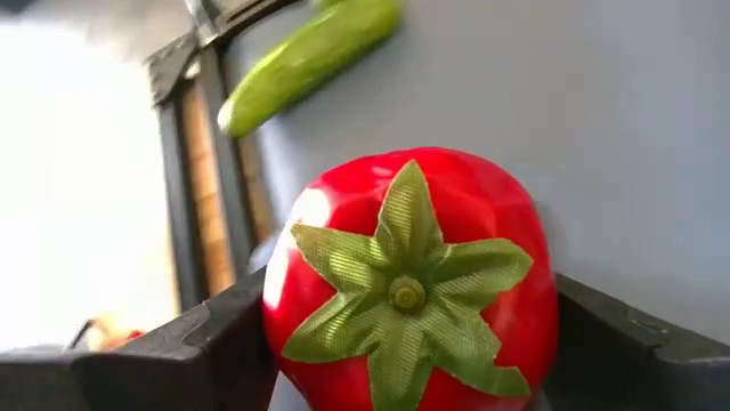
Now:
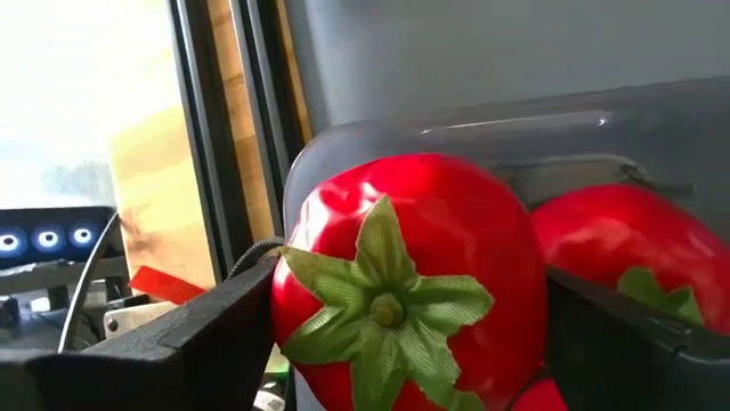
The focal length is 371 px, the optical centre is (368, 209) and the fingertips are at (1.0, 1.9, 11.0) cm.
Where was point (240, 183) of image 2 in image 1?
[208, 276]
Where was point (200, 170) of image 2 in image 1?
[174, 268]
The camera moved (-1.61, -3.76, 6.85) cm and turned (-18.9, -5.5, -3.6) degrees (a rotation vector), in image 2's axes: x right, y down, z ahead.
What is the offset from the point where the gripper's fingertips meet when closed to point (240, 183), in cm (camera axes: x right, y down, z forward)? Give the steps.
In image 1: (208, 276)
Lens distortion: small
With the camera's turn undone = (208, 276) rotated by (18.9, 5.5, 3.6) degrees = (249, 144)
Shift in y = 144 − 183 = -39 px
Pixels from centre = 144 − 209 = -65 px
Depth = (focal length × move down − pixels from centre × move ahead) ÷ shift = (371 × (-3.76) − (-65) × 6.85) ÷ (-39) = (-1394.96 − (-445.25)) ÷ (-39) = -949.71 ÷ (-39) = 24.4 cm
Right of the camera = (x − centre x) × depth ÷ focal length = (240 − 368) × 24.4 ÷ 371 = -8.4 cm
Down from the camera = (y − centre y) × depth ÷ focal length = (183 − 209) × 24.4 ÷ 371 = -1.7 cm
Offset = (right, down, depth) − fingertips = (-8.4, -1.7, 24.4) − (1.0, 1.9, 11.0) = (-9.4, -3.6, 13.4) cm
Would the fingertips close on that exact spot? no
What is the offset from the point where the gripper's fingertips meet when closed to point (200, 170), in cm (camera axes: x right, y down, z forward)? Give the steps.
In image 1: (174, 268)
Lens distortion: small
With the camera's turn undone = (174, 268) rotated by (18.9, 5.5, 3.6) degrees = (217, 134)
Shift in y = 134 − 170 = -36 px
Pixels from centre = 134 − 209 = -75 px
Depth = (focal length × move down − pixels from centre × move ahead) ÷ shift = (371 × (-3.76) − (-75) × 6.85) ÷ (-36) = (-1394.96 − (-513.75)) ÷ (-36) = -881.21 ÷ (-36) = 24.5 cm
Right of the camera = (x − centre x) × depth ÷ focal length = (200 − 368) × 24.5 ÷ 371 = -11.1 cm
Down from the camera = (y − centre y) × depth ÷ focal length = (170 − 209) × 24.5 ÷ 371 = -2.6 cm
Offset = (right, down, depth) − fingertips = (-11.1, -2.6, 24.5) − (1.0, 1.9, 11.0) = (-12.1, -4.5, 13.5) cm
Would the fingertips close on that exact spot? no
